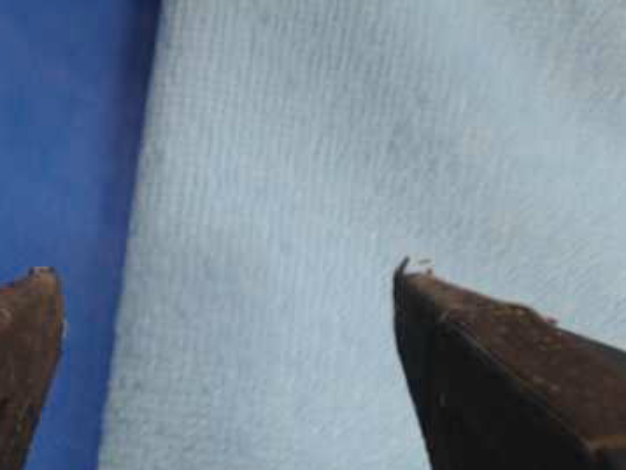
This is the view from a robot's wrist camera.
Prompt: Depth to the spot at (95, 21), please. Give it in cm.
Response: It's 22.2 centimetres away.

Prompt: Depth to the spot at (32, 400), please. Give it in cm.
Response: It's 14.9 centimetres away.

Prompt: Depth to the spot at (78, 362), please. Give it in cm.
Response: It's 20.5 centimetres away.

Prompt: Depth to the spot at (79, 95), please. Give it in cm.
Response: It's 21.8 centimetres away.

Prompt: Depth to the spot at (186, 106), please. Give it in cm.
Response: It's 21.2 centimetres away.

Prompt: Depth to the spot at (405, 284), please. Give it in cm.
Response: It's 16.1 centimetres away.

